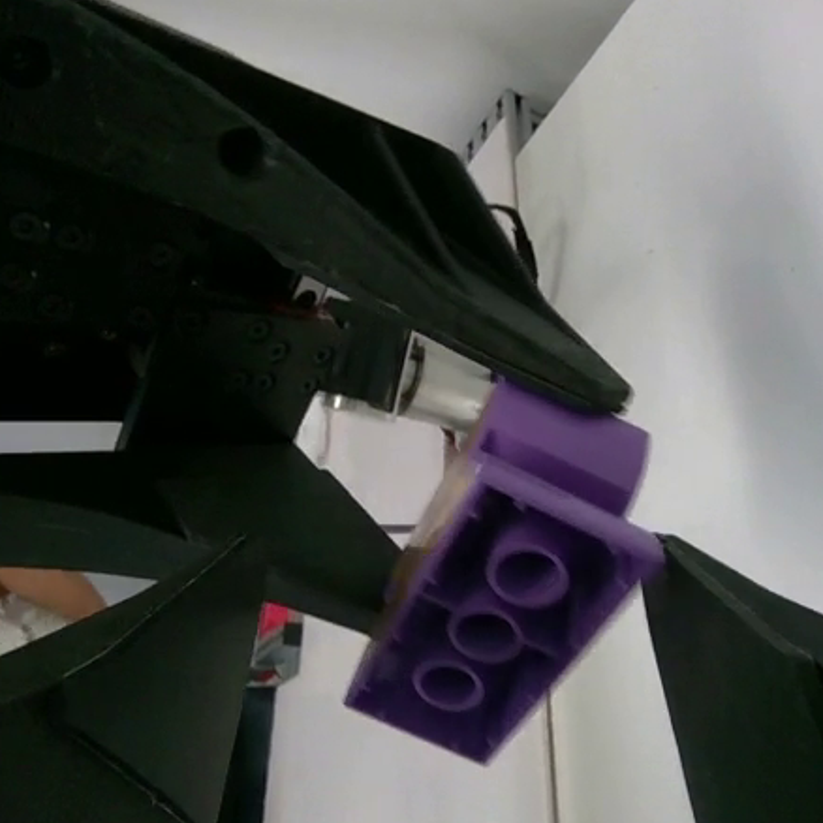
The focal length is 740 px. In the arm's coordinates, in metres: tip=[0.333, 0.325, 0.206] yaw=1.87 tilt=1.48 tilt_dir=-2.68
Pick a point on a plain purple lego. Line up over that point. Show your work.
Plain purple lego: pixel (521, 560)
Going straight down, the gripper lands at: (452, 550)
Error right in the image ≈ 0.025 m
Error up in the image ≈ -0.011 m
Image right, in the arm's axes = (cos(yaw), sin(yaw)) = (cos(1.87), sin(1.87)) = (-0.295, 0.956)
Image up, in the arm's axes = (-sin(yaw), cos(yaw)) = (-0.956, -0.295)
Move = error right × image right + error up × image up = 0.025 × (-0.295, 0.956) + (-0.011) × (-0.956, -0.295) = (0.003, 0.027) m
Goal = tip + move = (0.333, 0.325) + (0.003, 0.027) = (0.336, 0.352) m
Length of the move = √(0.003² + 0.027²) = 0.027 m
Lined up to begin with (within 0.02 m)? 0.027 ≥ 0.02, so no
